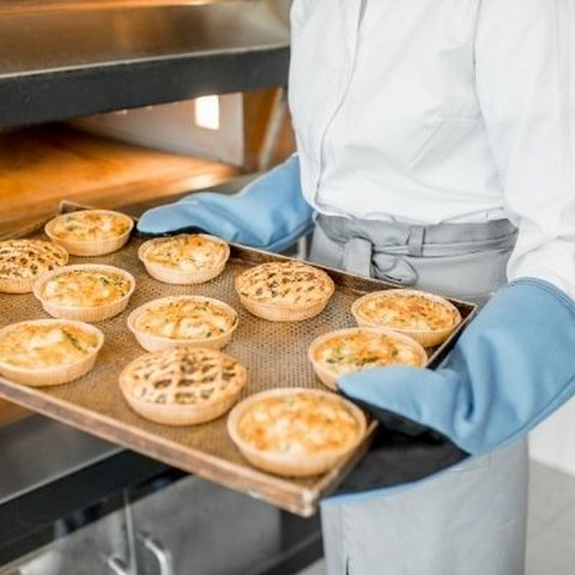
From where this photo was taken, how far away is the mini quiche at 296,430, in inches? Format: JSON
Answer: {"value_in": 53.4}
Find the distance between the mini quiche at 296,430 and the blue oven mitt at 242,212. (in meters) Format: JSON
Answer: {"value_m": 0.532}
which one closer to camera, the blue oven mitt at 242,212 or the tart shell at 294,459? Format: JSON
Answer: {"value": "tart shell"}
